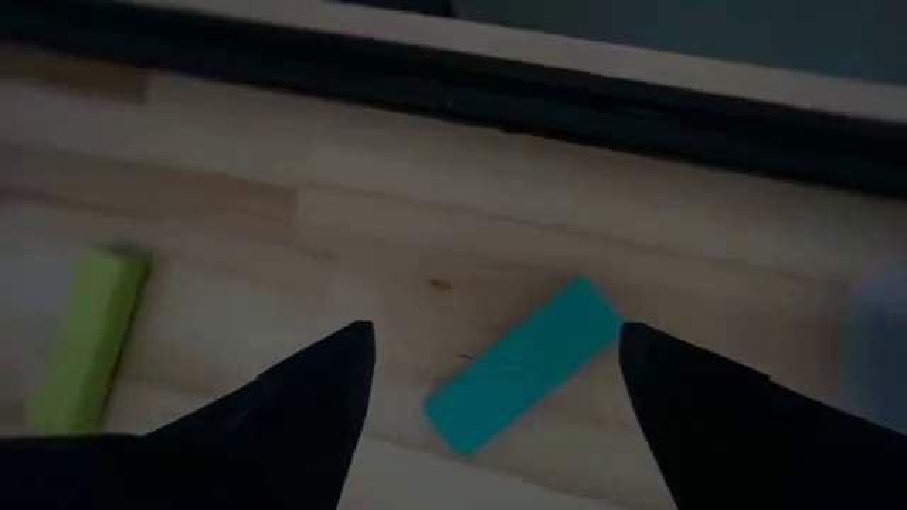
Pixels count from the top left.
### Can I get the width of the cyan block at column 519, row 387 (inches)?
1 inch.

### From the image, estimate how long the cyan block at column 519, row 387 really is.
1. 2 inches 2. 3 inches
2

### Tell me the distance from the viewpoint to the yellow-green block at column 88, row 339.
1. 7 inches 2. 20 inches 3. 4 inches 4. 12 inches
1

